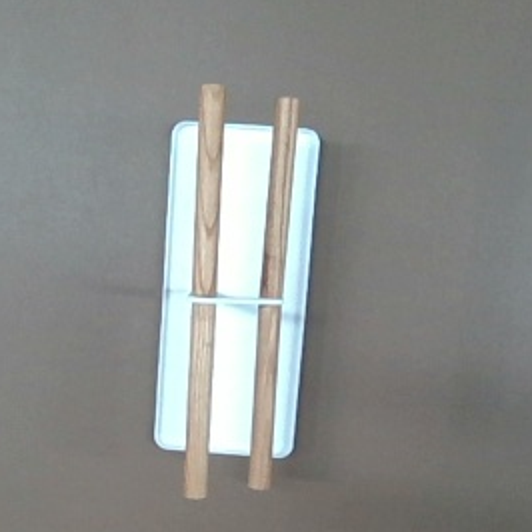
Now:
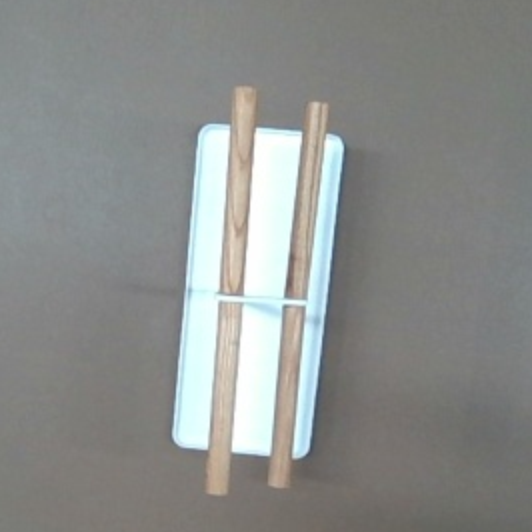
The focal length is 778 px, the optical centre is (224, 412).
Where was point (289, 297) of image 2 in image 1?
[264, 296]
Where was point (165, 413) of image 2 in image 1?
[145, 414]
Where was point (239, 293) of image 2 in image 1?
[211, 294]
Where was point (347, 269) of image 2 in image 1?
[326, 265]
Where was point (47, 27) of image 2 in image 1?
[15, 26]
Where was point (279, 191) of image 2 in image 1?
[255, 187]
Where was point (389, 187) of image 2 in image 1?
[366, 180]
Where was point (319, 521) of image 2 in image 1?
[304, 520]
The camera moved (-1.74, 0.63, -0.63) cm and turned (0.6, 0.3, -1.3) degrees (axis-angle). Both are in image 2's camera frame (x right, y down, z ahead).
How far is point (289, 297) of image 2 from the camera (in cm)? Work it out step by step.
Same point in image 1: (264, 296)
Lens distortion: small
With the camera's turn undone = (264, 296) rotated by (-0.6, -0.3, 1.3) degrees = (262, 305)
Parallax in x = 262 − 289 = -27 px
Pixels from centre = 262 − 224 = 38 px
Depth = (focal length × move right − pixels from centre × move ahead) ÷ parallax = (778 × (-1.74) − 38 × (-0.63)) ÷ (-27) = (-1353.72 − (-23.94)) ÷ (-27) = -1329.78 ÷ (-27) = 49.3 cm
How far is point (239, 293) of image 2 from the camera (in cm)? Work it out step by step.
Same point in image 1: (211, 294)
Lens distortion: small
With the camera's turn undone = (211, 294) rotated by (-0.6, -0.3, 1.3) degrees = (210, 302)
Parallax in x = 210 − 239 = -29 px
Pixels from centre = 210 − 224 = -14 px
Depth = (focal length × move right − pixels from centre × move ahead) ÷ parallax = (778 × (-1.74) − (-14) × (-0.63)) ÷ (-29) = (-1353.72 − 8.82) ÷ (-29) = -1362.54 ÷ (-29) = 47.0 cm
